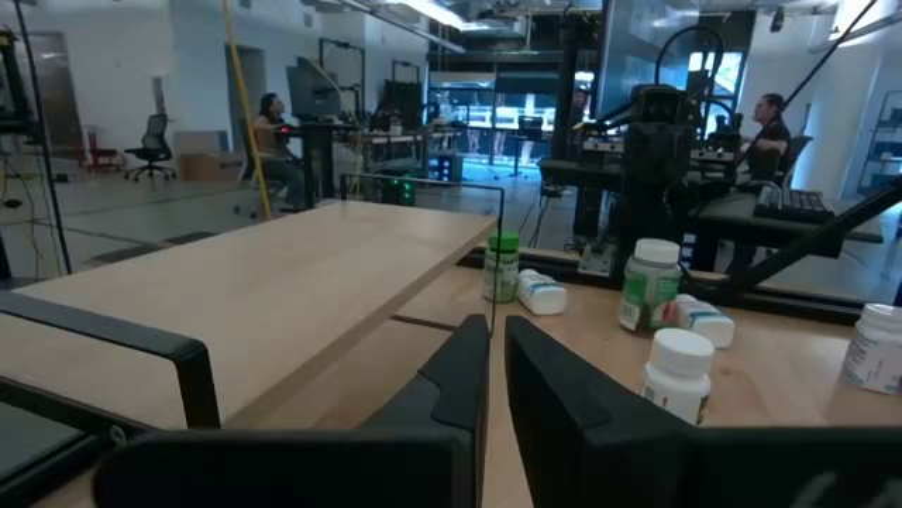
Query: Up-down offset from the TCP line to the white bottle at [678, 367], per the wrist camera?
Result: down 139mm
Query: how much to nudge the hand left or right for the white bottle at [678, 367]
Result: right 158mm
